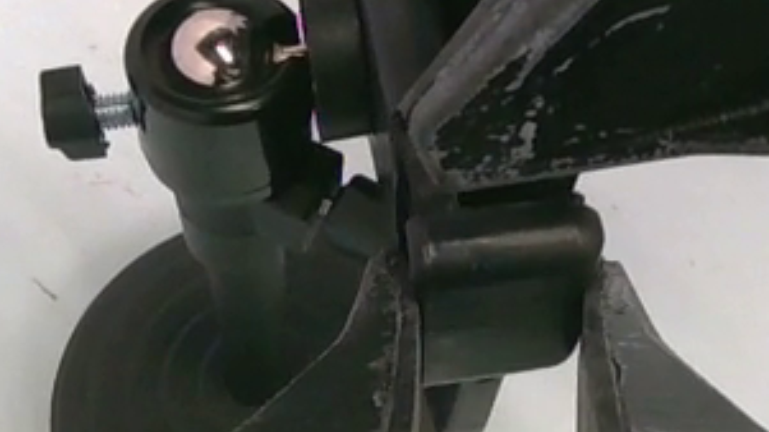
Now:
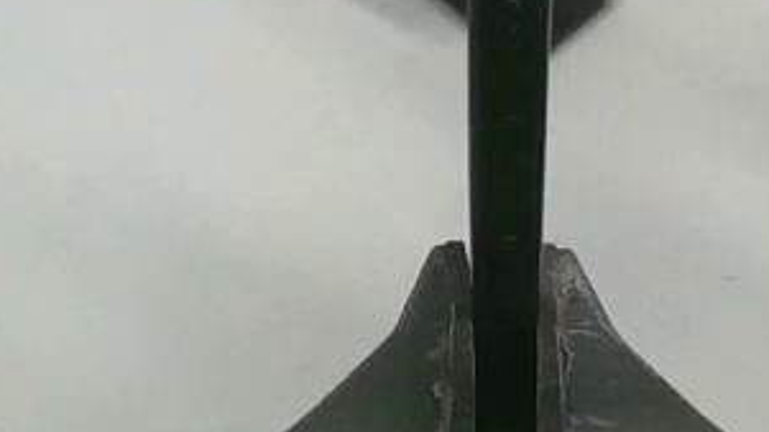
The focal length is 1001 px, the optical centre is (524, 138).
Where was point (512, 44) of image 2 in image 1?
moved
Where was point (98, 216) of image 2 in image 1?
out of view
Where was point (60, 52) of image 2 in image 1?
out of view
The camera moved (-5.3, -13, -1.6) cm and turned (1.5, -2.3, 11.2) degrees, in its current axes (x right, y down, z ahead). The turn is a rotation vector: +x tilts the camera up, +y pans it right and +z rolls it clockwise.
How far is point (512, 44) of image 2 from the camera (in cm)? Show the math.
Same point in image 1: it moved, so can't triangulate
Depth by eye ≈ 10.1 cm
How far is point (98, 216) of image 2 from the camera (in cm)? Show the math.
Same point in image 1: out of view, so can't triangulate
Depth by eye ≈ 44.0 cm
